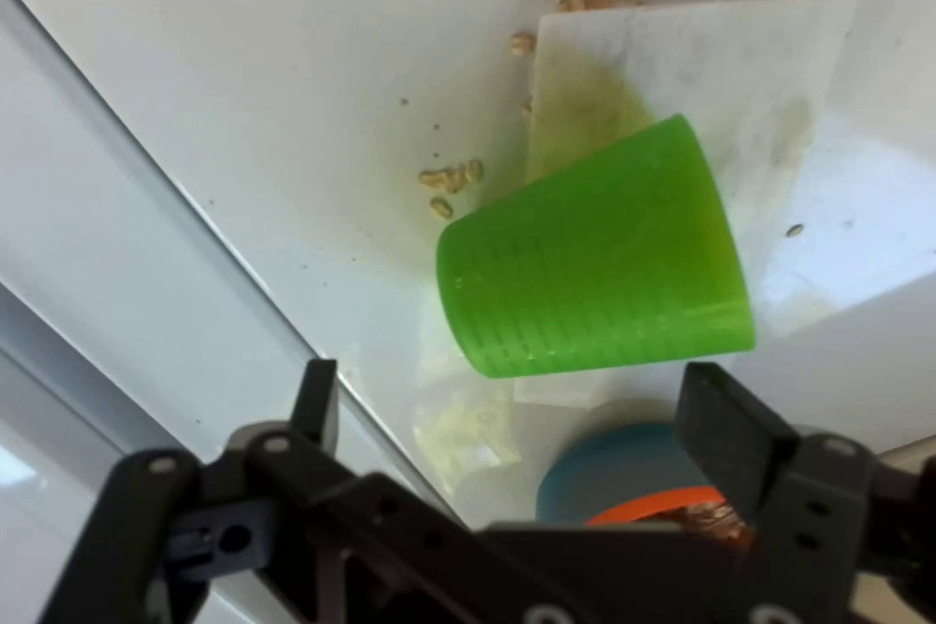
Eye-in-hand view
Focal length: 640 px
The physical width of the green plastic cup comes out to 3in.
